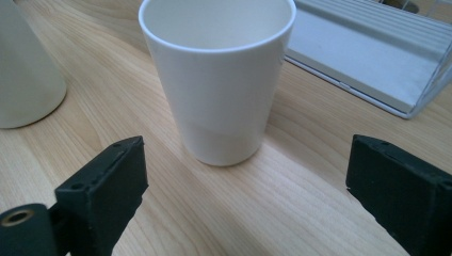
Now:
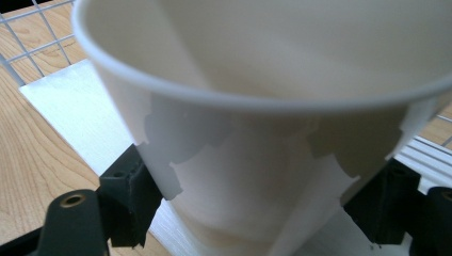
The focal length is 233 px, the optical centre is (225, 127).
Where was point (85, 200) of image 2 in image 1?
on the gripper
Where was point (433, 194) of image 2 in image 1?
on the gripper
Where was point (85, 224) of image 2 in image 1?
on the gripper
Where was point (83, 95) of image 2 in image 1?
out of view
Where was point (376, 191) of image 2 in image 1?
on the gripper
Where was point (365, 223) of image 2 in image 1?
on the gripper
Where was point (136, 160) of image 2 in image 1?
on the gripper
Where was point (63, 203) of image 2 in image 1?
on the gripper
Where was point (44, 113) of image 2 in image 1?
out of view
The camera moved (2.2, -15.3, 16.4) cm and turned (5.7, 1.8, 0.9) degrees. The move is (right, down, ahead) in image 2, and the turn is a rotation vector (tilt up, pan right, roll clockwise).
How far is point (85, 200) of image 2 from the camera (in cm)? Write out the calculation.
Match in image 1: it moves with the camera, so can't triangulate
Depth by eye ≈ 6.1 cm
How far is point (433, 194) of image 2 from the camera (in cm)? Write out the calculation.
Match in image 1: it moves with the camera, so can't triangulate
Depth by eye ≈ 6.2 cm
